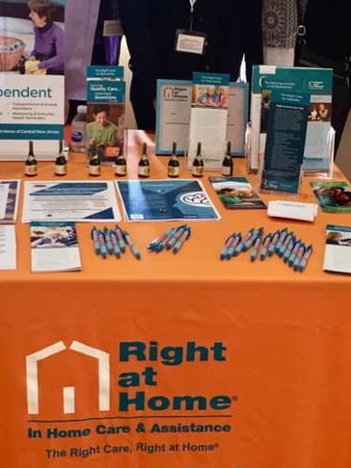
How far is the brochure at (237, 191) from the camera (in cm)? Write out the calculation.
Opposite edges: (210, 178), (265, 208)
True size parallel to the image plane: about 13.8 cm
Apparent size = sqrt((265 - 210)^2 + (208 - 178)^2) = 63 px
Focal length: about 710 px
Distance from the camera = focal length * true size / apparent size = 710 * 13.8 / 63 = 155.5 cm
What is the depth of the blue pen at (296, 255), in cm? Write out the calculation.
Opposite edges: (299, 240), (295, 271)
True size parallel to the image plane: about 5.7 cm
Apparent size = sqrt((299 - 295)^2 + (271 - 240)^2) = 31 px
Distance from the camera = focal length * true size / apparent size = 710 * 5.7 / 31 = 130.5 cm
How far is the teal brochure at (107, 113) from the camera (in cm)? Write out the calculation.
Opposite edges: (106, 66), (102, 160)
True size parallel to the image plane: about 22.2 cm
Apparent size = sqrt((106 - 102)^2 + (160 - 66)^2) = 94 px
Distance from the camera = focal length * true size / apparent size = 710 * 22.2 / 94 = 167.7 cm
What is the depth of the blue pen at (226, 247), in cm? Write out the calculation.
Opposite edges: (232, 233), (224, 260)
True size parallel to the image plane: about 5.2 cm
Apparent size = sqrt((232 - 224)^2 + (260 - 233)^2) = 28 px
Distance from the camera = focal length * true size / apparent size = 710 * 5.2 / 28 = 131.9 cm
